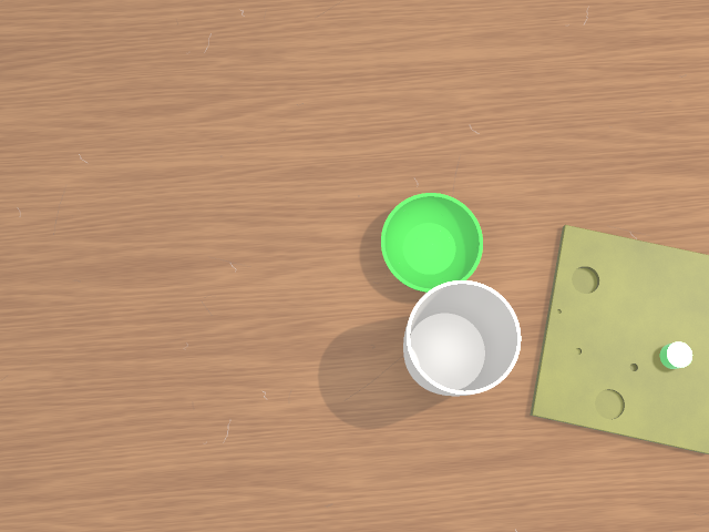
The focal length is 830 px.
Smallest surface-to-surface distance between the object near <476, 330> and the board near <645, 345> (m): 0.04 meters
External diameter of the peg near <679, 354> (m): 0.02 meters
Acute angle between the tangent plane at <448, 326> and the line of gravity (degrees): 90°
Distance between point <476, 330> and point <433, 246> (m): 0.08 meters
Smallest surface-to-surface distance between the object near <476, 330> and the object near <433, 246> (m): 0.01 meters
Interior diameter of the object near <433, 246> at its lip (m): 0.08 meters
